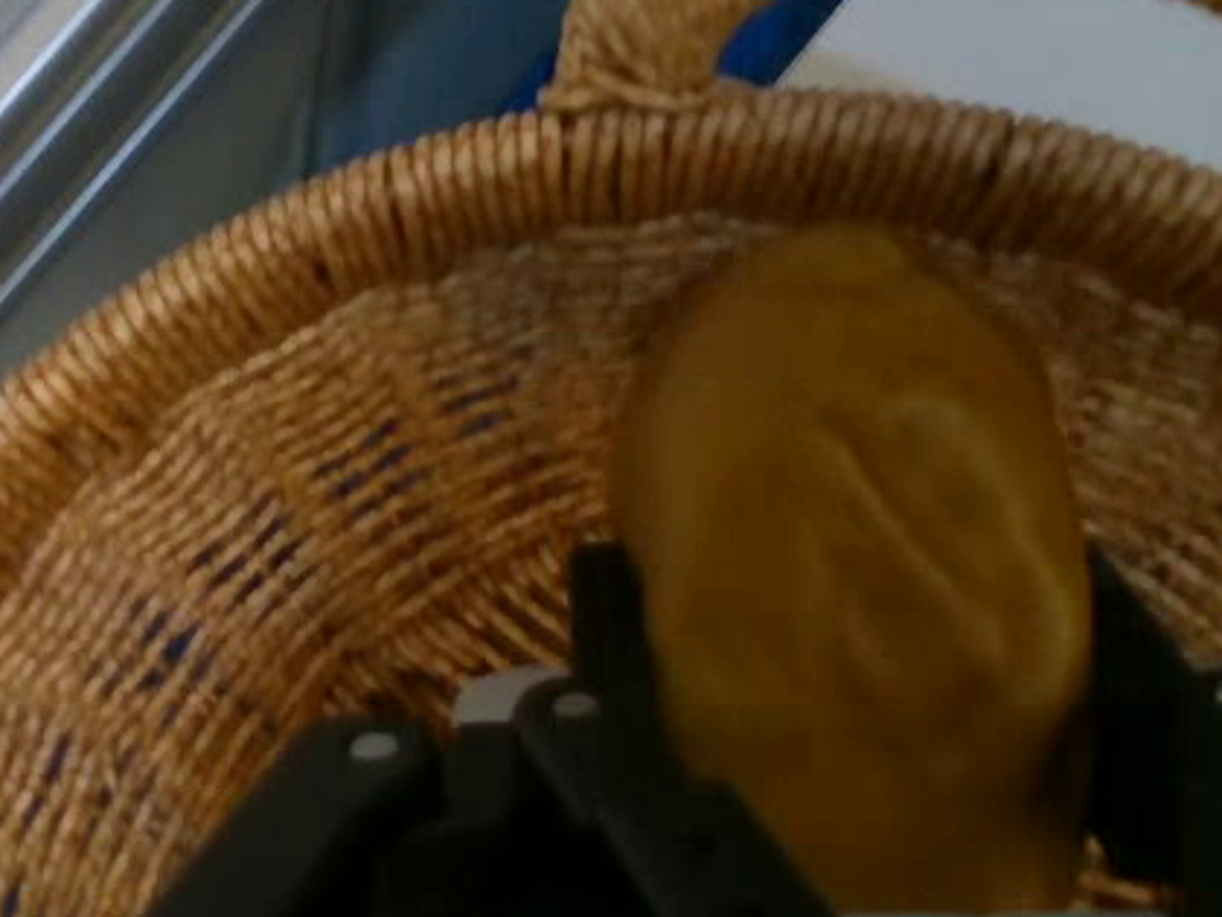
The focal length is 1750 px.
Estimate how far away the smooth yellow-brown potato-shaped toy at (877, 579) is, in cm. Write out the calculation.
Physical size: about 3.8 cm
Edges: (650, 627), (1080, 538)
Apparent size = sqrt((1080 - 650)^2 + (627 - 538)^2) = 439 px
Distance = focal length * physical size / apparent size = 1750 * 3.8 / 439 = 15.1 cm
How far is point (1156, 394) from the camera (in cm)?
24.3
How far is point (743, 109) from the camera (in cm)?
22.5
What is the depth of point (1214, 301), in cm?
22.4
